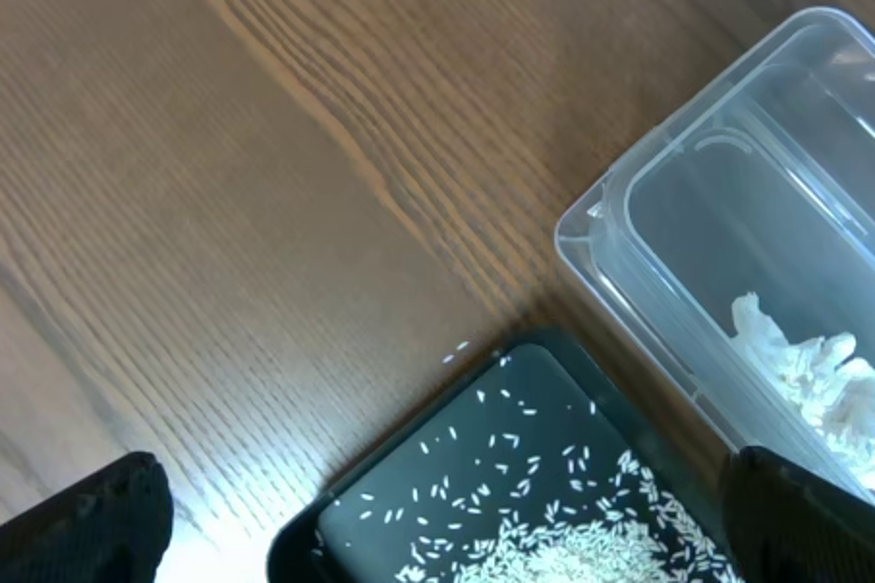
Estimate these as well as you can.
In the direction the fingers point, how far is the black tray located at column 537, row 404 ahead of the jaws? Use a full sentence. The gripper's remaining advance to be level with the black tray located at column 537, row 404 is 7.7 in.
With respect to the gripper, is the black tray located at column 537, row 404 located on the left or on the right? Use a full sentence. In this image, the black tray located at column 537, row 404 sits on the gripper's right.
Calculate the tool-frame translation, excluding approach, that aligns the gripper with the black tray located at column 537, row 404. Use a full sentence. The gripper should go 2.1 in to the right and 5.6 in down.
